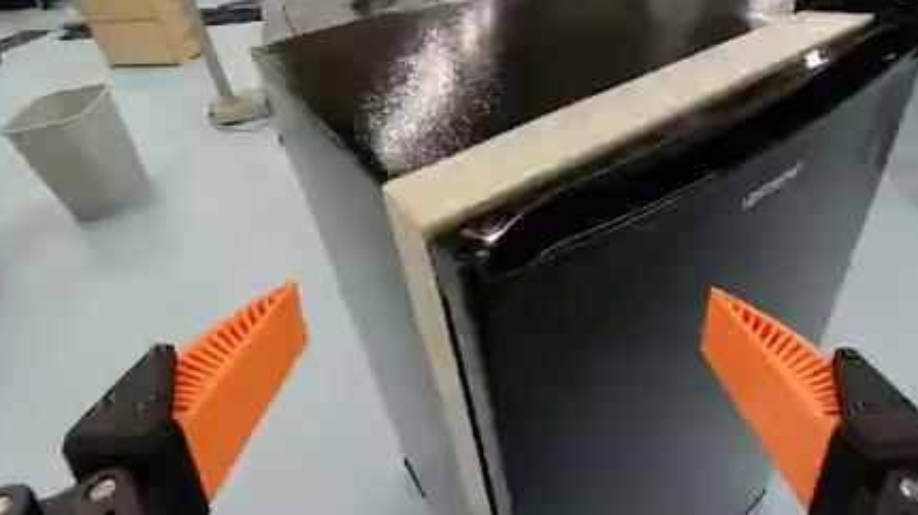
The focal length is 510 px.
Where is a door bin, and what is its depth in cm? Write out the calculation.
Location: (71, 137)
Endpoints: (47, 94), (108, 215)
Span in pixels = √((108 − 47)² + (215 − 94)²) = 136 px
Physical span ≈ 41.2 cm
Depth = focal length × physical span / span in pixels = 510 × 41.2 / 136 = 154.5 cm
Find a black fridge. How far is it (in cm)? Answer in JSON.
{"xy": [544, 158], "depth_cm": 27.7}
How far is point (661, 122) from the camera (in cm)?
30.3
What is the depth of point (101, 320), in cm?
128.3
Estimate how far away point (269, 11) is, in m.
3.646
